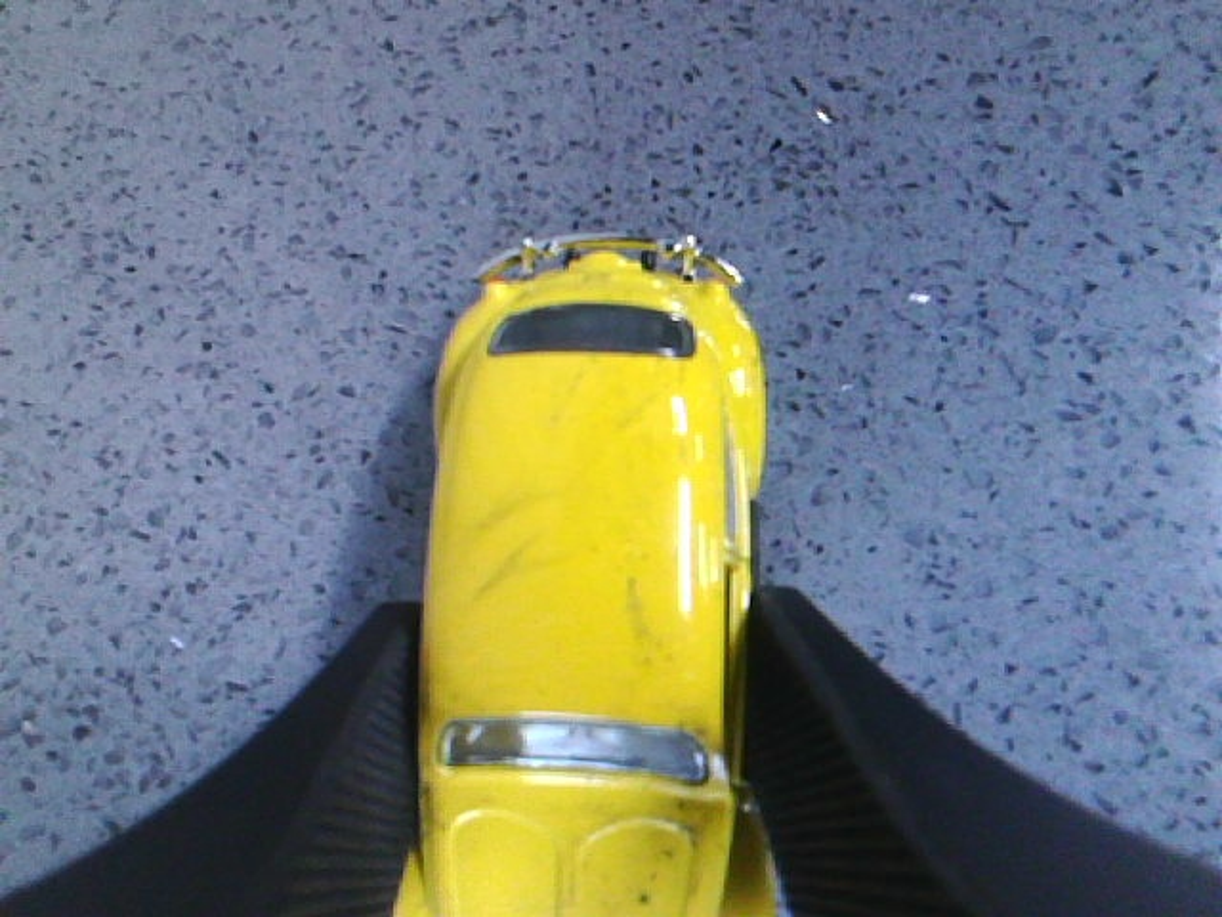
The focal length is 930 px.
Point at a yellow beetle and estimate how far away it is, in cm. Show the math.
Pixel: (600, 405)
Endpoints: (426, 576), (751, 576)
Size in pixels = 751 − 426 = 325 px
True size ≈ 3.8 cm
Depth = focal length × true size / size in pixels = 930 × 3.8 / 325 = 10.9 cm
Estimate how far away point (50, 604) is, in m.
0.16
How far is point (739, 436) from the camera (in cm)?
13.0
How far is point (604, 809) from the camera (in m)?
0.10
